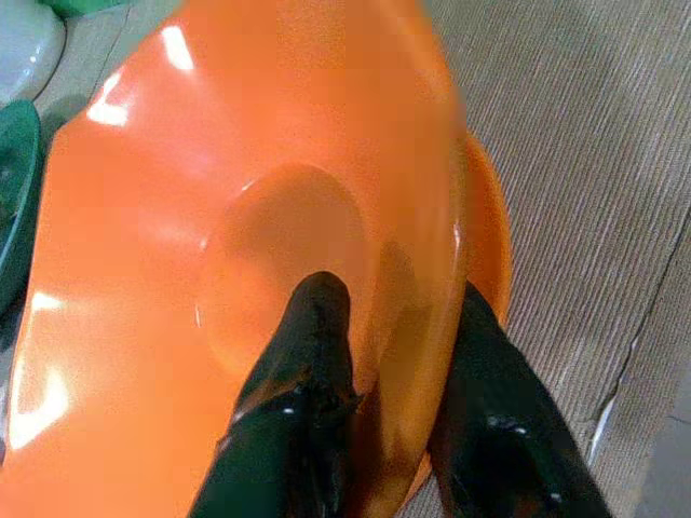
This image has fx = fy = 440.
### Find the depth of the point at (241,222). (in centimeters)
16.7 centimeters.

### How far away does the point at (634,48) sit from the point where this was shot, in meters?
0.135 meters.

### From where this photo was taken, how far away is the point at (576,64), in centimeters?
14.5 centimeters.

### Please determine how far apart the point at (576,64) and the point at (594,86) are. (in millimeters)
11 millimeters.

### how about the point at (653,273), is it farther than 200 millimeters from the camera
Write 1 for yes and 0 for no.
0

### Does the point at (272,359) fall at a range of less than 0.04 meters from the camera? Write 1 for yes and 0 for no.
0

